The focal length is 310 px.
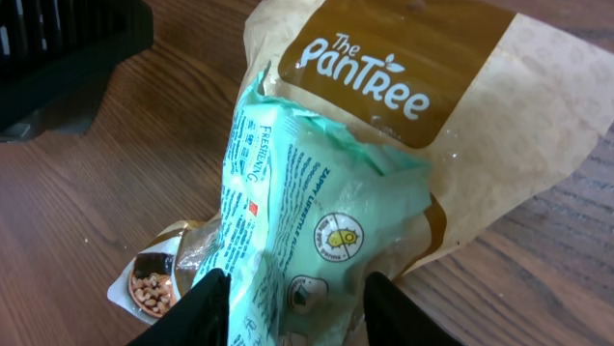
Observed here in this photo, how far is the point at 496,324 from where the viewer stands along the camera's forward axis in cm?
12.8

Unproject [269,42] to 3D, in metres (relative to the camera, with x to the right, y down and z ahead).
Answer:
(-0.016, -0.057, 0.135)

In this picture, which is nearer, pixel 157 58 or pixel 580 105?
pixel 580 105

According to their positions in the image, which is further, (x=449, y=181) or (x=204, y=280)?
(x=449, y=181)

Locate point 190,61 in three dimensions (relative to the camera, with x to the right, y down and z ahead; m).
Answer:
(-0.082, -0.079, 0.219)

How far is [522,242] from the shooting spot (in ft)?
0.410

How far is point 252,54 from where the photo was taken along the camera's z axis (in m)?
0.144

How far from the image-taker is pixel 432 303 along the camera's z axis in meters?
0.140

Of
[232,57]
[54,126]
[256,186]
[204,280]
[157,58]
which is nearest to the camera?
[204,280]

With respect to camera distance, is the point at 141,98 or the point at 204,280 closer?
the point at 204,280

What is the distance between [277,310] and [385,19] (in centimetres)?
11.0

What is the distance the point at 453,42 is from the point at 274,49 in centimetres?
7.0

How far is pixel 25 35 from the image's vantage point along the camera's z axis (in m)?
0.083

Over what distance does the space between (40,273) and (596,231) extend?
446mm

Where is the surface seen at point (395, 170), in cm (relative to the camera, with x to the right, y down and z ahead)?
(2.2, -0.1, 7.7)

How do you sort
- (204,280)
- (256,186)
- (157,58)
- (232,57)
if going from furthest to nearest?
(157,58)
(232,57)
(256,186)
(204,280)

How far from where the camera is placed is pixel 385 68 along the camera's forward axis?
112 mm

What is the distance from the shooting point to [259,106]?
0.103 metres

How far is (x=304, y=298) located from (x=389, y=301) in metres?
0.023

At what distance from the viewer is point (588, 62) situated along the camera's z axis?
0.106 meters

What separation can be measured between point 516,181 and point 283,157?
81mm

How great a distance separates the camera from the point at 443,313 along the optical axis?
0.453 feet

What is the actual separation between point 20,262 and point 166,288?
0.303m
